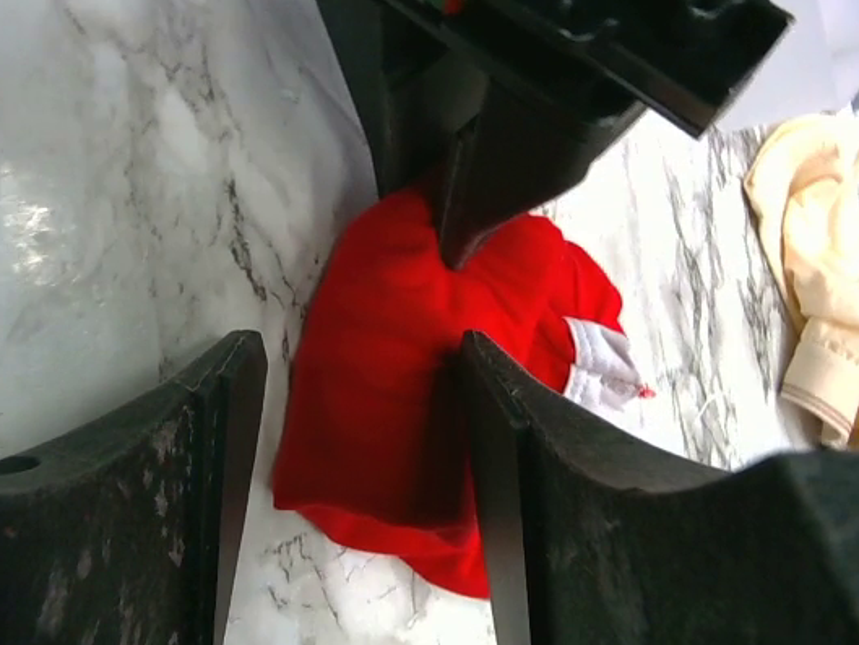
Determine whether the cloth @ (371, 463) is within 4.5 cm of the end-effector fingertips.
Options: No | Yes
Yes
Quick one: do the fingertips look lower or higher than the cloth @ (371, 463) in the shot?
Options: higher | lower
higher
